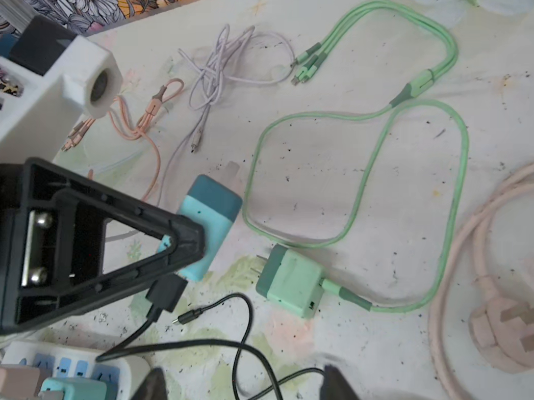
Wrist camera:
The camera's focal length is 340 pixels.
For someone facing the lens head-on, which arm, left or right, would have to reach across their body to touch the plug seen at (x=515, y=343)? Answer: right
With x set to the plug's center column, would img[:, :x] contain the green charger cube seen at (x=290, y=281)'s center? Answer: yes
In a sideways sweep starting at the far left edge of the camera view, does the gripper line up with the green charger cube seen at (x=290, y=281) after or before its current spot? Answer: after
If the picture were flipped upside down, would the plug be below the green charger cube seen at (x=290, y=281)? Answer: no
If you pan a magnifier downward starting at the photo's top edge, which of the green charger cube seen at (x=290, y=281) or the plug does it pass over first? Answer: the green charger cube
